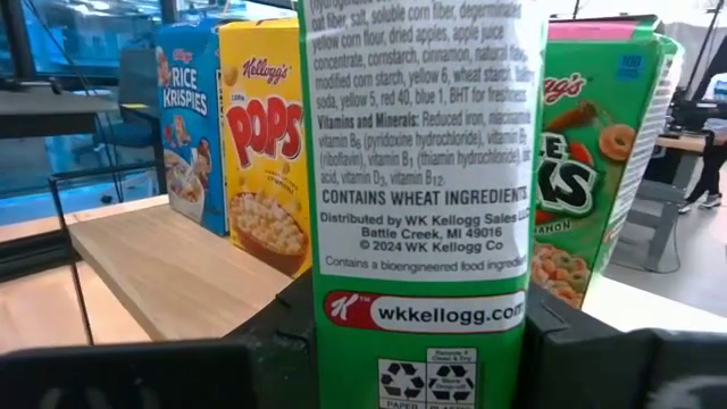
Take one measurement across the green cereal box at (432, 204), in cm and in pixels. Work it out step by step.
Real span ≈ 3.7 cm
Opposite edges: (314, 204), (529, 204)
Apparent span = 529 - 314 = 215 px
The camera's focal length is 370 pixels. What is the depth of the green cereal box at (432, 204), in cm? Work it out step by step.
Depth = focal length * real span / apparent span = 370 * 3.7 / 215 = 6.4 cm
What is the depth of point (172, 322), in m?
0.16
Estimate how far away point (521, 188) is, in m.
0.06
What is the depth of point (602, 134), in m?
0.12
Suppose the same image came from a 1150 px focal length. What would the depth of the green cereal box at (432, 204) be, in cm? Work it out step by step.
Depth = focal length * real span / apparent span = 1150 * 3.7 / 215 = 19.8 cm
